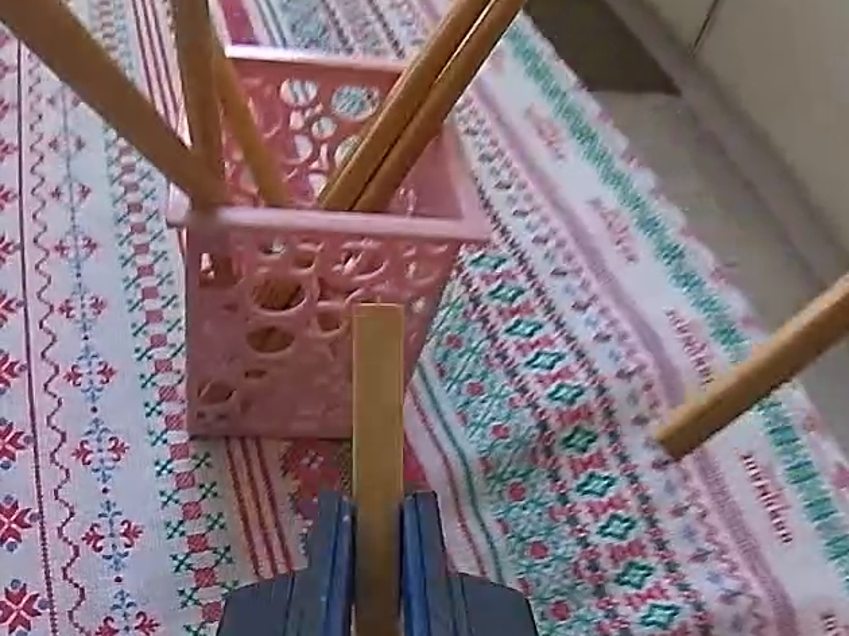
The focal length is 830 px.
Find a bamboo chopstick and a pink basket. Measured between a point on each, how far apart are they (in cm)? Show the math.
Bamboo chopstick: at (379, 325), depth ≈ 11.8 cm
Pink basket: at (266, 373), depth ≈ 23.9 cm
Gap across the image ≈ 3.7 cm
Depth gap = 23.9 - 11.8 = 12.1 cm
Distance = √(gap across the image² + depth gap²) = √(3.7² + 12.1²) = 12.7 cm
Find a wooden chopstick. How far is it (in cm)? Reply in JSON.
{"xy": [461, 20], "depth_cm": 22.2}
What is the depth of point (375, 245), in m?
0.201
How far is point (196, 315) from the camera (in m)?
0.216
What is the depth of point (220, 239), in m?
0.193
